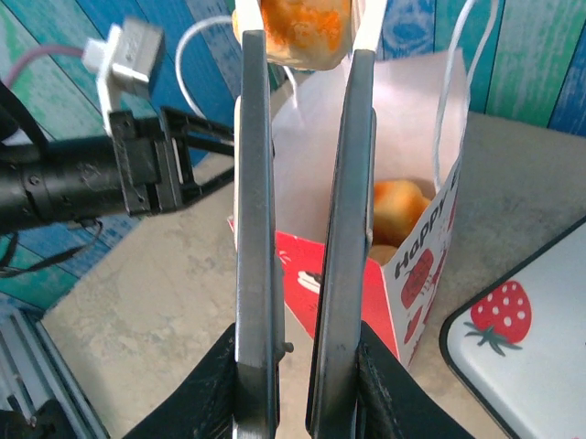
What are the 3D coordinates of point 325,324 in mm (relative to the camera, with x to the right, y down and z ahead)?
(7, 24, 82)

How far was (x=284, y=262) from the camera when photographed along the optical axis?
26.5cm

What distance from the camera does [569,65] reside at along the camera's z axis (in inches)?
18.52

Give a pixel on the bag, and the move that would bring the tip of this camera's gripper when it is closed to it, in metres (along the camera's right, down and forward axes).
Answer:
(412, 265), offset (0.076, -0.001, 0.136)

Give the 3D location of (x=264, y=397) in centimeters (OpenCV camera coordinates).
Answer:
(-0.6, 3.9, 7.7)

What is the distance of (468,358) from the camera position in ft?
1.261

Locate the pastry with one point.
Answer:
(302, 27)

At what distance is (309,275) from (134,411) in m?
0.366

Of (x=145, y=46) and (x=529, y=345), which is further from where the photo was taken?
(x=529, y=345)

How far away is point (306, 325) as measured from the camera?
0.375 metres

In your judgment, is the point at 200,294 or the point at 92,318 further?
the point at 92,318

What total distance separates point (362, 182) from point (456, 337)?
0.375 m

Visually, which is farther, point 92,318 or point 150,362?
point 92,318

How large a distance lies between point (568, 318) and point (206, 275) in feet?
1.524

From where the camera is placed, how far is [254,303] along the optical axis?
82 mm

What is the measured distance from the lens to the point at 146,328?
53.5 cm

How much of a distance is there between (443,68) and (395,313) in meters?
0.199

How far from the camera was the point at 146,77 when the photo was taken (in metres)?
0.229

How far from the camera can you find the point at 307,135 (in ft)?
1.100
